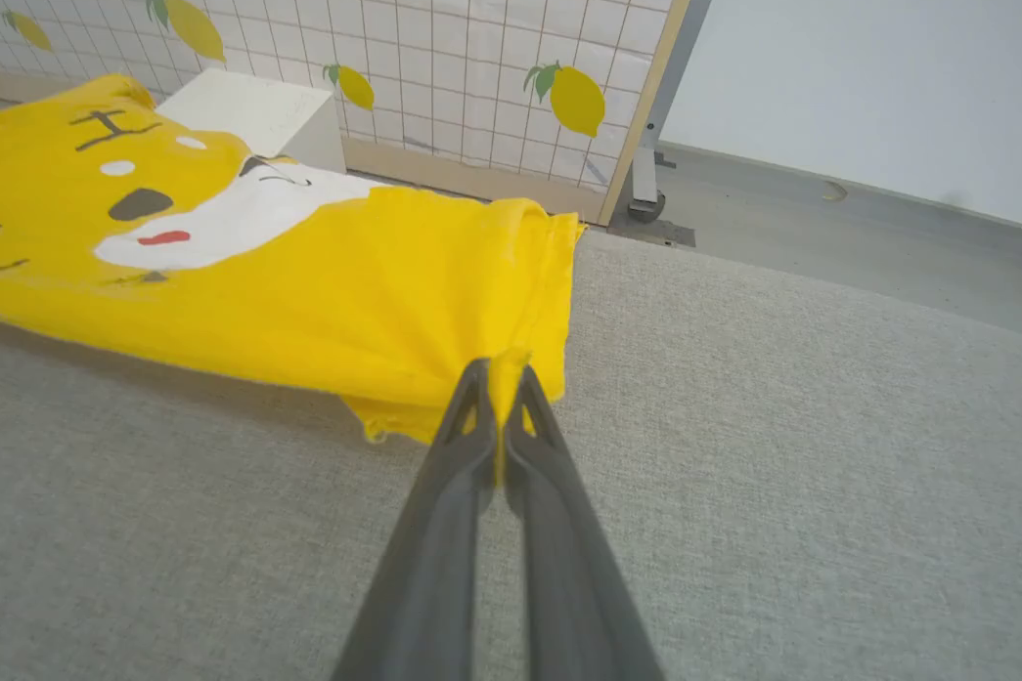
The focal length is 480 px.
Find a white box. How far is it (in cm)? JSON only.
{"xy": [257, 109], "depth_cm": 70.9}
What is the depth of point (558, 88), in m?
0.667
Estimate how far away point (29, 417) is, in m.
0.169
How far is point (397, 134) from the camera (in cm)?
78.7
